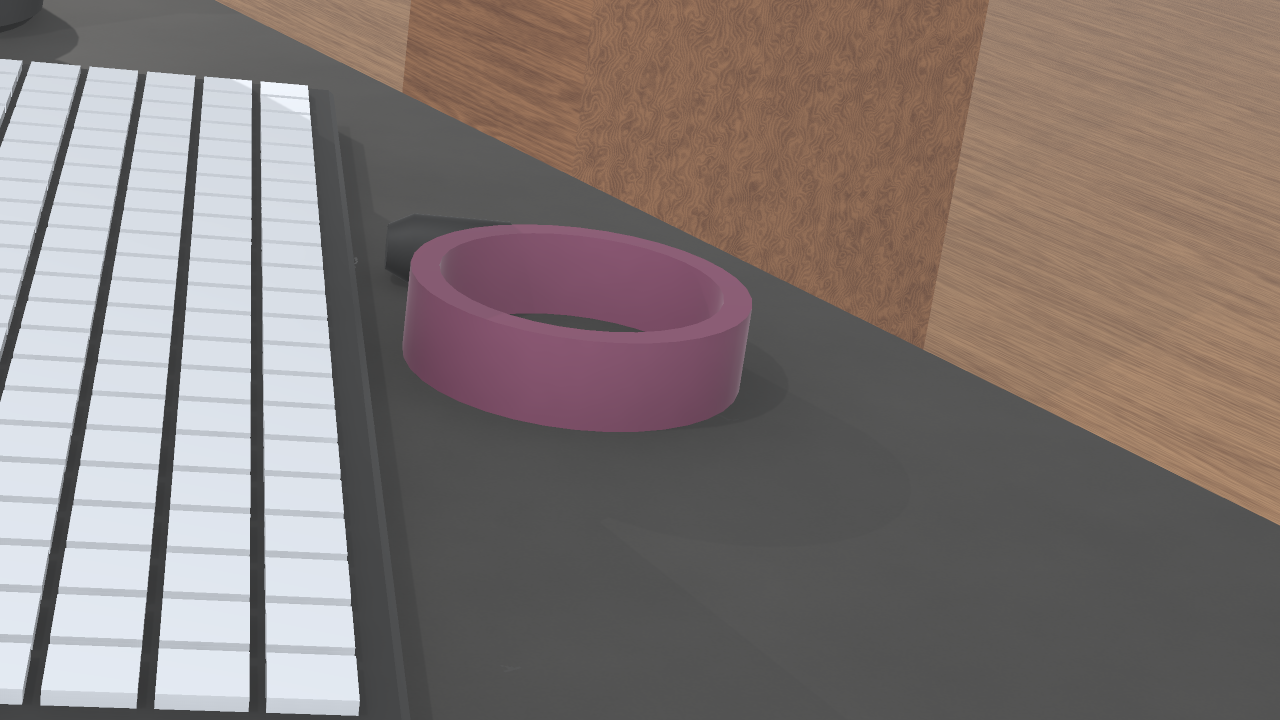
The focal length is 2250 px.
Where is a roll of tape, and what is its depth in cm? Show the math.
Position in the image: (573, 360)
Edge pixels: (406, 305), (744, 351)
Size in pixels = sqrt((744 - 406)**2 + (351 - 305)**2) = 341 px
Actual size ~ 8.8 cm
Distance from the camera = focal length * actual size / size in pixels = 2250 * 8.8 / 341 = 58.1 cm
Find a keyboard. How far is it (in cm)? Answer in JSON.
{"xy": [184, 408], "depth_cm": 50.1}
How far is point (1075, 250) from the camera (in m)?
3.170
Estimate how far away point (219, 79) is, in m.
0.765
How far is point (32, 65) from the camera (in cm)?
75.0
